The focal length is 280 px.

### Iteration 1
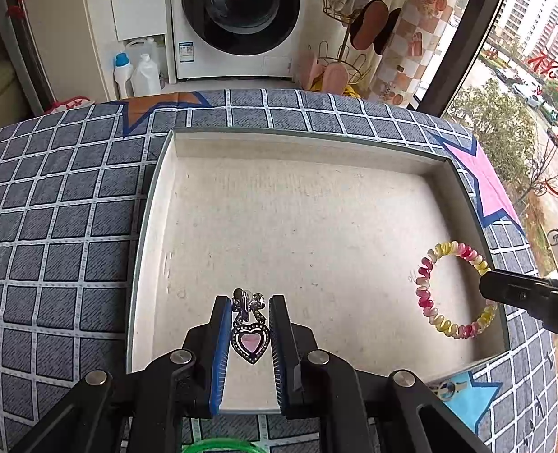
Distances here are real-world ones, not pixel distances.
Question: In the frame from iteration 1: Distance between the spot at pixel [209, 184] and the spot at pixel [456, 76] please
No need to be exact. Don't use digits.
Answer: One hundred thirteen centimetres.

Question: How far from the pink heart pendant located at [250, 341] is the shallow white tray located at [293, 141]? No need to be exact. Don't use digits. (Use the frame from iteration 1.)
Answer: Eighteen centimetres.


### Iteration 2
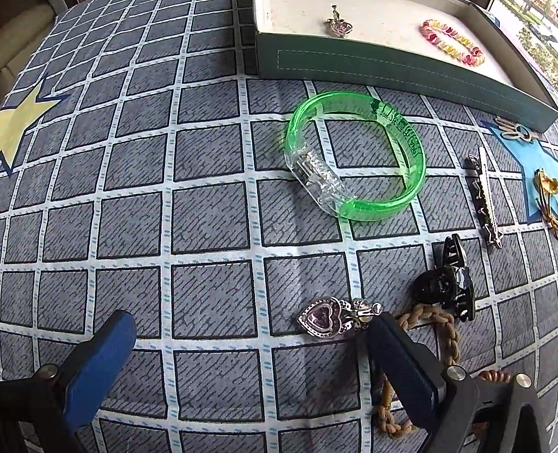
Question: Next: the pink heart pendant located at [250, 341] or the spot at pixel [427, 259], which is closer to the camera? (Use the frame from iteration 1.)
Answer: The pink heart pendant located at [250, 341].

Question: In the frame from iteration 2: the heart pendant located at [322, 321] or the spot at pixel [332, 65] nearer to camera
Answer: The heart pendant located at [322, 321].


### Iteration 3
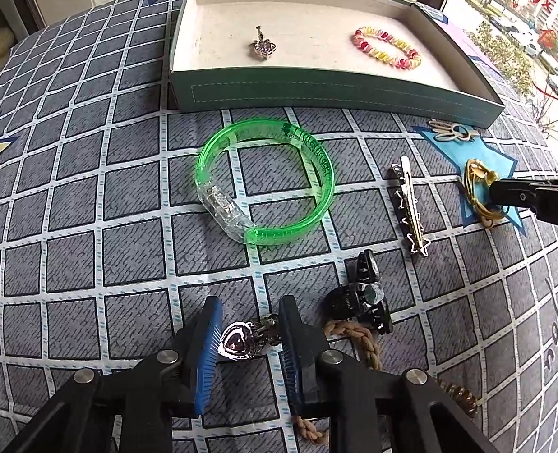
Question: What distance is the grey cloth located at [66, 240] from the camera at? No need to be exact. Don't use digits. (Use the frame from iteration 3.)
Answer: Thirteen centimetres.

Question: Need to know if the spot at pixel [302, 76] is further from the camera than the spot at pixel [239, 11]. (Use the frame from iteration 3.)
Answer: No.

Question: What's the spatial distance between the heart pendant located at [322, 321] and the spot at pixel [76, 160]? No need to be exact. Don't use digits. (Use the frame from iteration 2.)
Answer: Seventeen centimetres.

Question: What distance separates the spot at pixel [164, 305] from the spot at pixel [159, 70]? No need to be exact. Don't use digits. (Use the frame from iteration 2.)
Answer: Sixteen centimetres.

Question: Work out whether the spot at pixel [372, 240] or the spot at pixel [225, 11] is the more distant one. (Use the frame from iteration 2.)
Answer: The spot at pixel [225, 11].

